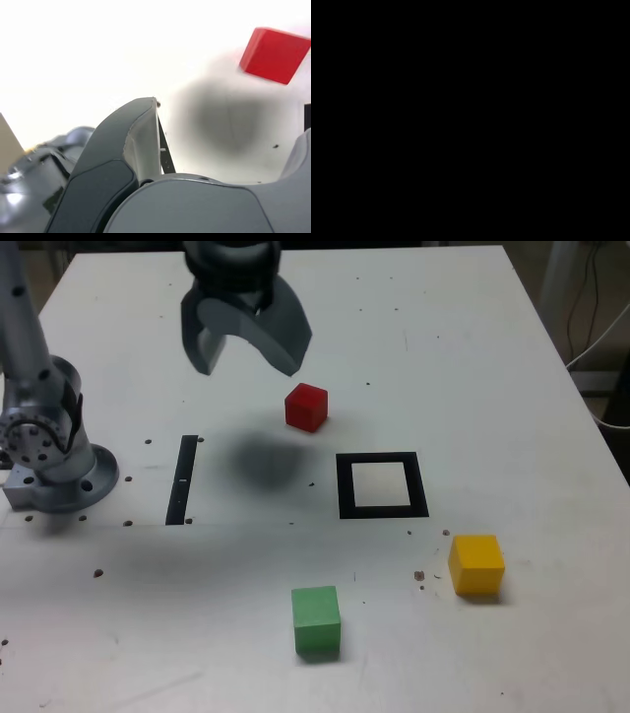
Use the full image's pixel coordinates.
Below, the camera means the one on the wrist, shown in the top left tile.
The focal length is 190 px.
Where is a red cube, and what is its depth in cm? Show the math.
Position in the image: (273, 54)
Edges: (247, 46), (301, 62)
Span in the image = √((301 − 247)² + (62 − 46)²) = 56 px
Actual span ≈ 5.0 cm
Depth = focal length × actual span / span in the image = 190 × 5.0 / 56 = 17.0 cm
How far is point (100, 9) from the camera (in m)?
0.225
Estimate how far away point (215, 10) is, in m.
0.195
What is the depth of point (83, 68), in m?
0.266
